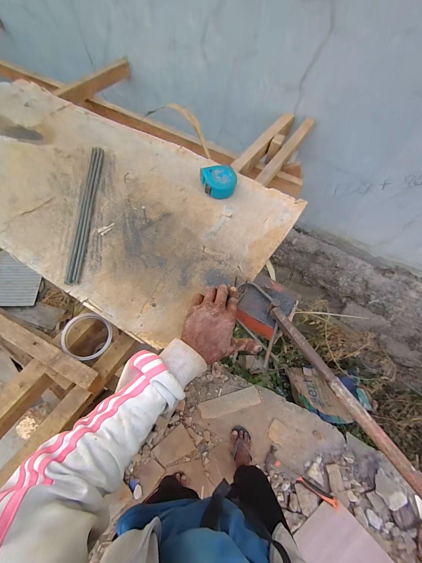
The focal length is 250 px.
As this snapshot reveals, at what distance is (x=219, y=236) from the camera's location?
584mm

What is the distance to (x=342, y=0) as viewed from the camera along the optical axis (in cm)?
81.2

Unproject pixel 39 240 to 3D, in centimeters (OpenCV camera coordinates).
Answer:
(-37.2, -8.4, 53.5)

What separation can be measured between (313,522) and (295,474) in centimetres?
17.7

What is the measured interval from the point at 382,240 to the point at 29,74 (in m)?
1.822

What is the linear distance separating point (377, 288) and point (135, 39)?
1.611 m

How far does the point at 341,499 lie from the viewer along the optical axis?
1093mm

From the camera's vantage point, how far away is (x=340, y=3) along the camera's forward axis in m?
0.818

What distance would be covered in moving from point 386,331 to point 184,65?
165.4 centimetres

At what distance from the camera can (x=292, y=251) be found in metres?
1.471

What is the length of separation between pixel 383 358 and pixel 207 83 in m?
1.715

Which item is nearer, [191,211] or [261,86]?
[191,211]

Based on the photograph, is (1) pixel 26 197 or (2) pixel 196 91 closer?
(1) pixel 26 197

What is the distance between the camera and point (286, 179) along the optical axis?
3.105 ft

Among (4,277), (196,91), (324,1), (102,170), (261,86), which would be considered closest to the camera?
(102,170)

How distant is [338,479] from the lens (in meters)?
1.148

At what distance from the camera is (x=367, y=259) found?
4.507 ft

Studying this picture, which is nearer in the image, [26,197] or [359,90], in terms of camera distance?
[26,197]

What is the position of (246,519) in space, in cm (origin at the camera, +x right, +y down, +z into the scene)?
(6.5, 45.0, 43.3)

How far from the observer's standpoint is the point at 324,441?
125.0 cm

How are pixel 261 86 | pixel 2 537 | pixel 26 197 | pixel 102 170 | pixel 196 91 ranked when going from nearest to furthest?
pixel 2 537
pixel 26 197
pixel 102 170
pixel 261 86
pixel 196 91

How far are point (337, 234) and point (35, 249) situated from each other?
51.85 inches

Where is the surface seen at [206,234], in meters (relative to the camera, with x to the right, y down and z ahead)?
(-0.014, -0.100, 0.586)
